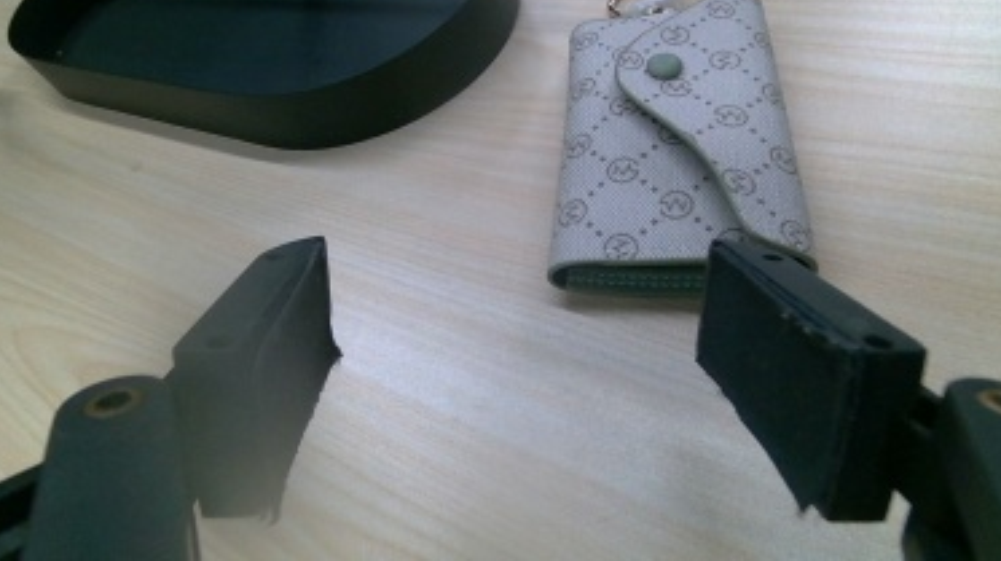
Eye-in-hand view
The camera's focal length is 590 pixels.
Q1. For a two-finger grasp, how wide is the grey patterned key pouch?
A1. Approximately 61 mm

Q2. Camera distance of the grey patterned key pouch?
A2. Approximately 156 mm

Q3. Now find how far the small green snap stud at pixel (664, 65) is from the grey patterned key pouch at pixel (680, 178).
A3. Approximately 39 mm

